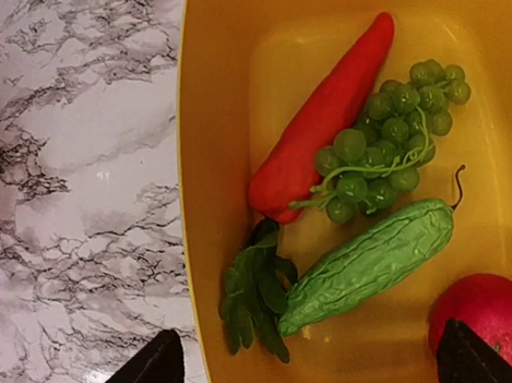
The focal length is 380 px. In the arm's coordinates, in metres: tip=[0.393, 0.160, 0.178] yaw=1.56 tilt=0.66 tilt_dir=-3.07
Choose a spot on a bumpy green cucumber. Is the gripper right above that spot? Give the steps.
Bumpy green cucumber: at (364, 266)
Spot straight below the gripper: (320, 287)
Offset right in the image ≈ 0.027 m
Offset up in the image ≈ 0.012 m
Image right, in the arm's axes = (cos(yaw), sin(yaw)) = (cos(1.56), sin(1.56)) = (0.011, 1.000)
Image up, in the arm's axes = (-sin(yaw), cos(yaw)) = (-1.000, 0.011)
Move = offset right · image right + offset up · image up = 0.027 · (0.011, 1.000) + 0.012 · (-1.000, 0.011) = (-0.012, 0.027) m
Target = tip + move = (0.393, 0.160) + (-0.012, 0.027) = (0.381, 0.187) m
Length of the move = √((-0.012)² + 0.027²) = 0.030 m
Lined up (within 0.02 m)? 0.030 ≥ 0.02, so no
